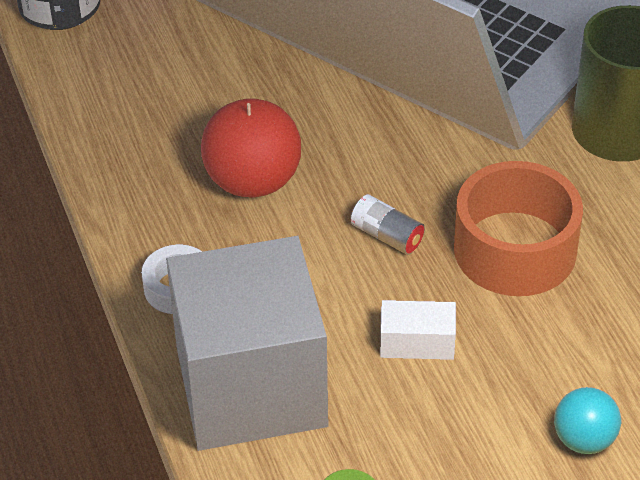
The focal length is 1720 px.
Less than 7 feet between the lens and the battery located at (x=387, y=224)? Answer yes or no.
=> yes
Let me know the depth of the block located at (x=418, y=330).
=> 3.9 feet
Hey, which is nearer the camera, the spot at pixel (x=605, y=21) or the box located at (x=249, y=342)?
=> the box located at (x=249, y=342)
In this picture, how far from the camera is the spot at pixel (x=131, y=70)?
=> 4.7 feet
How much more distant than the spot at pixel (x=249, y=252) is the spot at pixel (x=574, y=5)?
=> 1.0 feet
